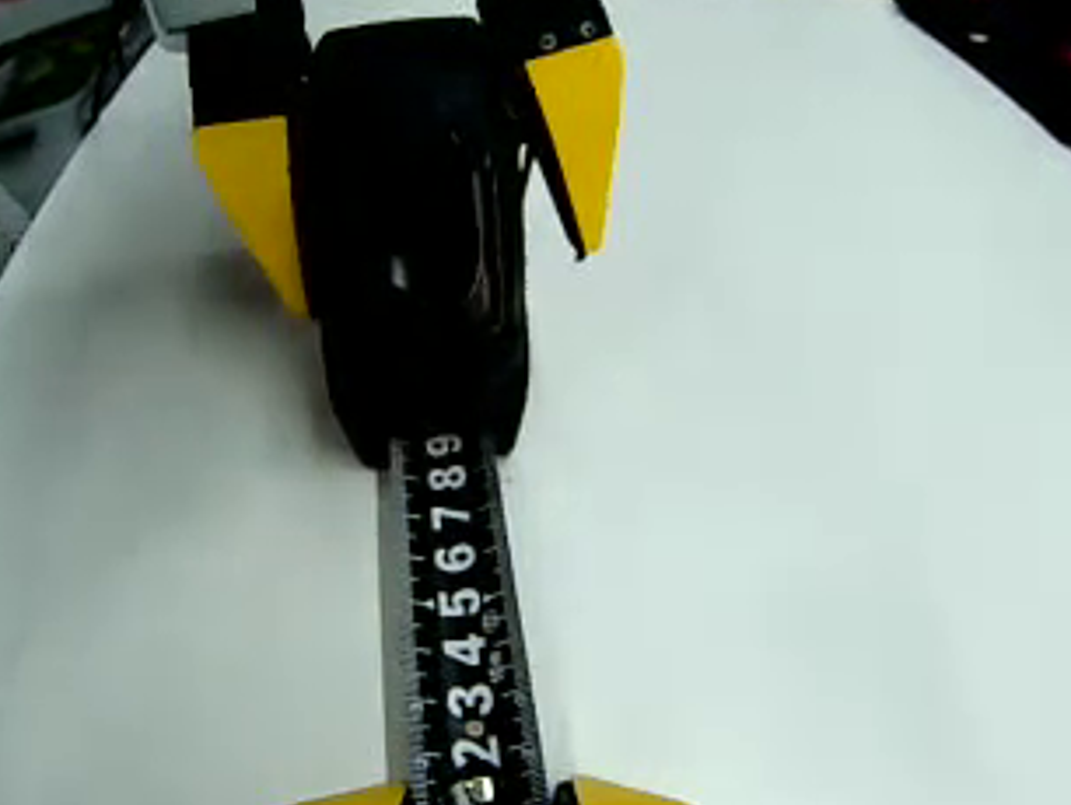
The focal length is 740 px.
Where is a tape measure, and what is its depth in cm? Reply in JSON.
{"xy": [467, 761], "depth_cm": 12.0}
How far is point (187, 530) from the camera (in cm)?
16.5
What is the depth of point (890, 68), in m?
0.350
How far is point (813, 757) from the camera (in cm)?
12.8
